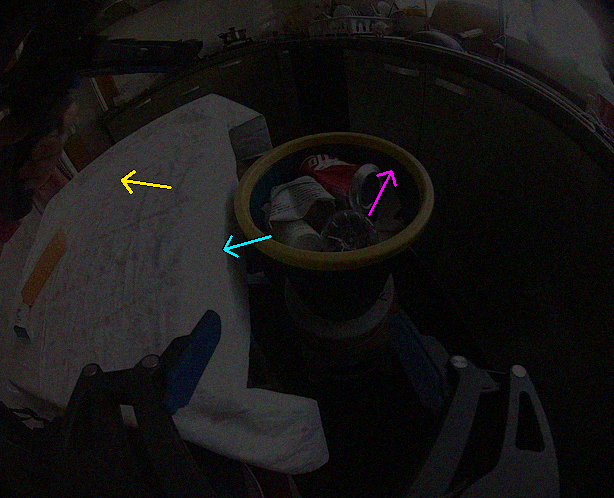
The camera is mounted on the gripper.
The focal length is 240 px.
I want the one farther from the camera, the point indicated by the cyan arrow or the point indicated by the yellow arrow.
I'd go with the point indicated by the yellow arrow.

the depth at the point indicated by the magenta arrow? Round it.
I'd estimate 12 inches.

